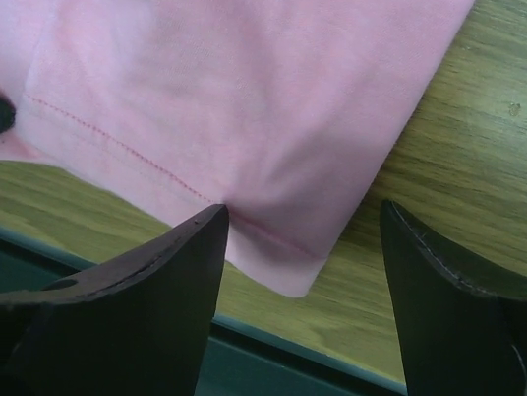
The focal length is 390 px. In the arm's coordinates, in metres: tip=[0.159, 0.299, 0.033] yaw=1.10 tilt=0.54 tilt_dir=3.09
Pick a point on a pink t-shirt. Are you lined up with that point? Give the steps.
Pink t-shirt: pixel (246, 66)
Spot straight below the gripper: (303, 212)
Offset right in the image ≈ -0.020 m
Offset up in the image ≈ 0.054 m
Image right, in the arm's axes = (cos(yaw), sin(yaw)) = (cos(1.10), sin(1.10)) = (0.454, 0.891)
Image up, in the arm's axes = (-sin(yaw), cos(yaw)) = (-0.891, 0.454)
Move = offset right · image right + offset up · image up = -0.020 · (0.454, 0.891) + 0.054 · (-0.891, 0.454) = (-0.057, 0.007) m
Goal = tip + move = (0.159, 0.299) + (-0.057, 0.007) = (0.102, 0.306) m
Length of the move = √((-0.057)² + 0.007²) = 0.057 m
Lined up (within 0.02 m)? 0.057 ≥ 0.02, so no
